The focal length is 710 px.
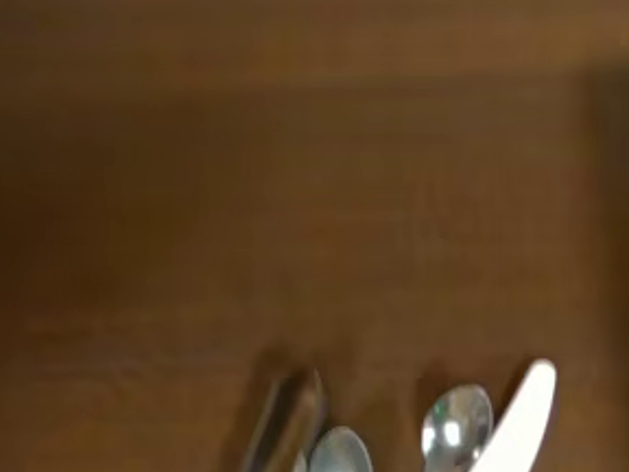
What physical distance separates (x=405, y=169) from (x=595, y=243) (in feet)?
0.330

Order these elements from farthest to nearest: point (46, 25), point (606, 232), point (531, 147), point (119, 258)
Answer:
point (46, 25), point (119, 258), point (531, 147), point (606, 232)

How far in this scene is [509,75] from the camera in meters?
0.363

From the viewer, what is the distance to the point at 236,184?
374 mm

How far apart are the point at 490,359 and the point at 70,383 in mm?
195

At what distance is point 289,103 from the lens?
0.386m

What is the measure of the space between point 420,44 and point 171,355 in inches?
7.97

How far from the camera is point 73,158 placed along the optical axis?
0.402 metres

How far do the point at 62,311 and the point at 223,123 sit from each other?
0.401ft

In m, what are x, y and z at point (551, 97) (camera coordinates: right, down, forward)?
(0.121, -0.071, 0.352)

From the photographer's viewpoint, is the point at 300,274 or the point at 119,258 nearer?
the point at 300,274

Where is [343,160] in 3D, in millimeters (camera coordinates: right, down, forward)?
(16, -38, 365)

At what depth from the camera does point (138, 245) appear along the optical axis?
37.3 cm

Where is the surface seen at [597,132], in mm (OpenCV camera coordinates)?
(140, -53, 339)

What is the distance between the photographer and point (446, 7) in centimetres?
38.8

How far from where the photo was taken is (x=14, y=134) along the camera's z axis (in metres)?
0.417

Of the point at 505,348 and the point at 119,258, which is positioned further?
the point at 119,258

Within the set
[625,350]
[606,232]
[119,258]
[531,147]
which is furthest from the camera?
[119,258]

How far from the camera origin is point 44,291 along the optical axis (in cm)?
37.5

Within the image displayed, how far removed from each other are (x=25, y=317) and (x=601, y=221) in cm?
28.1

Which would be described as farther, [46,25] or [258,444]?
[46,25]

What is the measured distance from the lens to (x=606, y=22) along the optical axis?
14.24 inches

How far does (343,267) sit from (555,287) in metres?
0.101
